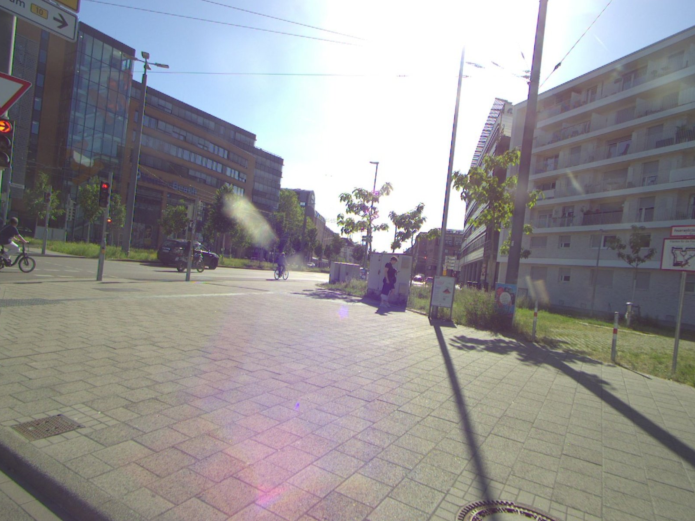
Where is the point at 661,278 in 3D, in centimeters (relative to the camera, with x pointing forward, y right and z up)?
(3294, 2407, -137)

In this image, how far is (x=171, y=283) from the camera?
1627 cm

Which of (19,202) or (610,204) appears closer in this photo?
(610,204)

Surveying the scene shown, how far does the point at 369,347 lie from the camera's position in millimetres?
7282

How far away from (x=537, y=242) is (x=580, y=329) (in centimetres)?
3194

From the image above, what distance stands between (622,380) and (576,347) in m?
3.41

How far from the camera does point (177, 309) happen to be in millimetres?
9418

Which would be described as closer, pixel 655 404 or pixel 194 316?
pixel 655 404

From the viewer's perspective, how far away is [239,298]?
1281 cm

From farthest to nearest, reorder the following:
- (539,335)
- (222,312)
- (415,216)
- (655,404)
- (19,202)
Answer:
(19,202)
(415,216)
(539,335)
(222,312)
(655,404)

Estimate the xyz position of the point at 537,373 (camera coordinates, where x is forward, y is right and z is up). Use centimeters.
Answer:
(665, 296, -170)

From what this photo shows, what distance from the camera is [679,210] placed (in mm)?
32099

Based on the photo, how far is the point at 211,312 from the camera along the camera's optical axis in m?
9.38

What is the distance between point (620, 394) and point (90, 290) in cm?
1199

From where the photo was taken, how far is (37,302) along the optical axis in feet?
27.7

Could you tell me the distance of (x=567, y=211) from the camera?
41603 millimetres

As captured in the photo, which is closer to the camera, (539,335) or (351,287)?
(539,335)

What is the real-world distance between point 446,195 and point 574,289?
33.1m

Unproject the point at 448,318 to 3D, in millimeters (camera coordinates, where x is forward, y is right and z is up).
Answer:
(12941, 3038, -1684)

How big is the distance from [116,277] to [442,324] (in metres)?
12.9

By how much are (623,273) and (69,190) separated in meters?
70.4

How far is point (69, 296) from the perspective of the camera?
9740 mm

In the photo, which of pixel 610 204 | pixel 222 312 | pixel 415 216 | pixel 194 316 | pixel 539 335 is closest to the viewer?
pixel 194 316
